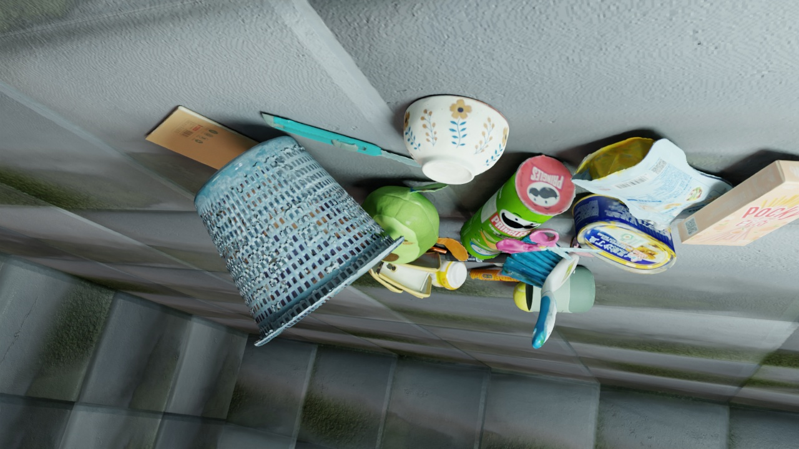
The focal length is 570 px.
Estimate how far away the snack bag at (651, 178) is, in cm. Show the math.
Edge pixels: (572, 176), (730, 188)
True size across the line of sight ≈ 17.4 cm
Size in pixels = √((730 − 572)² + (188 − 176)²) = 158 px
Depth = focal length × true size ÷ size in pixels = 570 × 17.4 ÷ 158 = 62.8 cm
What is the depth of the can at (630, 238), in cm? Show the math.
Edge pixels: (572, 210), (675, 260)
True size across the line of sight ≈ 14.7 cm
Size in pixels = √((675 − 572)² + (260 − 210)²) = 114 px
Depth = focal length × true size ÷ size in pixels = 570 × 14.7 ÷ 114 = 73.5 cm
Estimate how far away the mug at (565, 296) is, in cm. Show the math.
Edge pixels: (527, 308), (595, 283)
True size across the line of sight ≈ 12.8 cm
Size in pixels = √((595 − 527)² + (308 − 283)²) = 72 px
Depth = focal length × true size ÷ size in pixels = 570 × 12.8 ÷ 72 = 101.3 cm
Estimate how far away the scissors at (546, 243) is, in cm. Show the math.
Edge pixels: (496, 245), (598, 249)
True size across the line of sight ≈ 12.7 cm
Size in pixels = √((598 − 496)² + (249 − 245)²) = 102 px
Depth = focal length × true size ÷ size in pixels = 570 × 12.7 ÷ 102 = 71.0 cm
